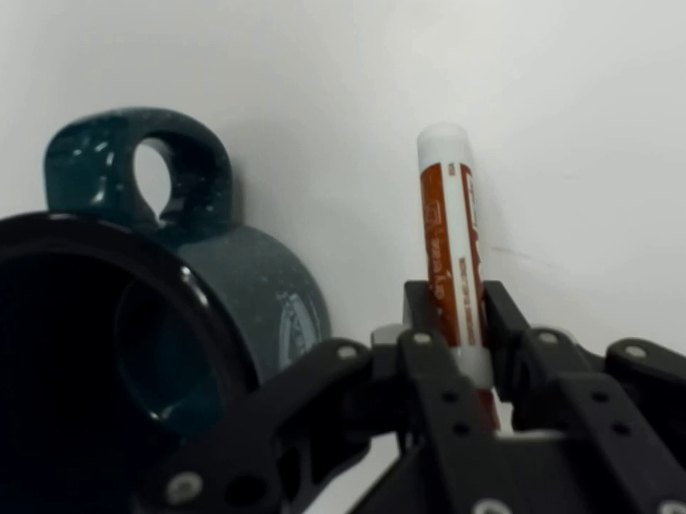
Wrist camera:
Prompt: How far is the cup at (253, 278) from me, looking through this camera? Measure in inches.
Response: 5.9

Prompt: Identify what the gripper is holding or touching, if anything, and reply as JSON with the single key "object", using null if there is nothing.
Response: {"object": "marker"}

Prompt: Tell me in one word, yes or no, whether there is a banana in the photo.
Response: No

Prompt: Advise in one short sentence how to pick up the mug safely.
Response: Grip it firmly by its handle and keep it upright.

